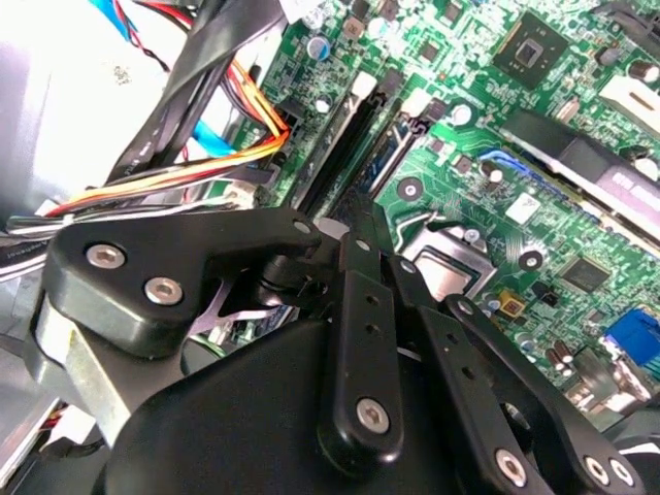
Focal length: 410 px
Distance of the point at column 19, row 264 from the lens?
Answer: 14.3 cm
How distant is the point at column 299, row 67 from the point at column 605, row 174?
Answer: 11.6 cm
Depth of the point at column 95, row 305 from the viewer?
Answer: 6.9 cm
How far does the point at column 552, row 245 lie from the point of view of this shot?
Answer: 20.2 cm
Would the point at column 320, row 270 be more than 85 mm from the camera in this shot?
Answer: yes
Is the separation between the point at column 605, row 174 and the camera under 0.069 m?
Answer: no
